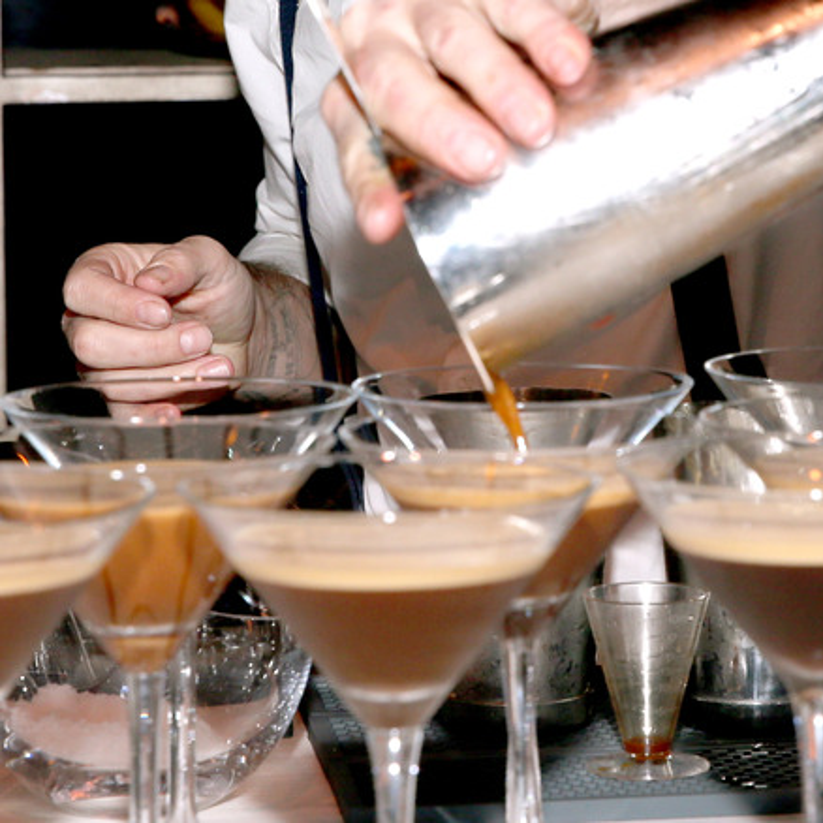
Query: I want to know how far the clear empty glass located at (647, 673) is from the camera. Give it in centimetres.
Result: The depth is 126.0 centimetres.
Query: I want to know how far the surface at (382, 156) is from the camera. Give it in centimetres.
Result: The depth is 115.8 centimetres.
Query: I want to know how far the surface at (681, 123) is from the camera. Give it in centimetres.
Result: The depth is 114.3 centimetres.
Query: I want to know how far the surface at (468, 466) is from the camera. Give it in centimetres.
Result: The depth is 108.6 centimetres.
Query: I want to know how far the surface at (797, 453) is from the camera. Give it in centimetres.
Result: The depth is 110.7 centimetres.
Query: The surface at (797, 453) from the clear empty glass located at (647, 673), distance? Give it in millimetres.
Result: It comes to 203 millimetres.
